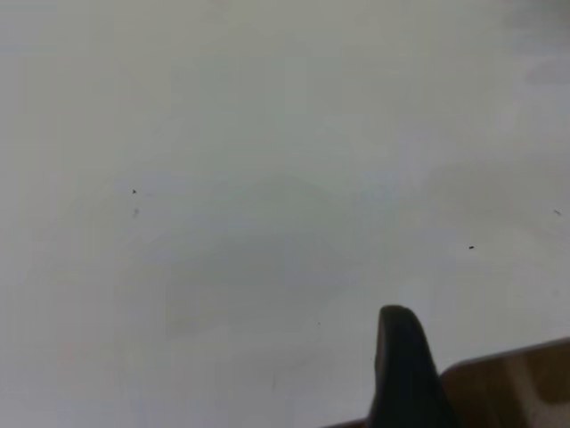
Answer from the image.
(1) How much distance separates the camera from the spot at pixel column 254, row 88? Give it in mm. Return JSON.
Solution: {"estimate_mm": 532}
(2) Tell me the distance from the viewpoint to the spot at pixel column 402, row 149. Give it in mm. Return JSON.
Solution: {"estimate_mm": 494}
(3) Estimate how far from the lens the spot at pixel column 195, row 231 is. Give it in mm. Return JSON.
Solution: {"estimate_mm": 464}
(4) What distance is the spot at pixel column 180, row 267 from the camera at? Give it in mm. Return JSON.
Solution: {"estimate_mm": 449}
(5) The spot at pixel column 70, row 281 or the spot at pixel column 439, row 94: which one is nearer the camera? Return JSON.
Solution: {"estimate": "spot at pixel column 70, row 281"}
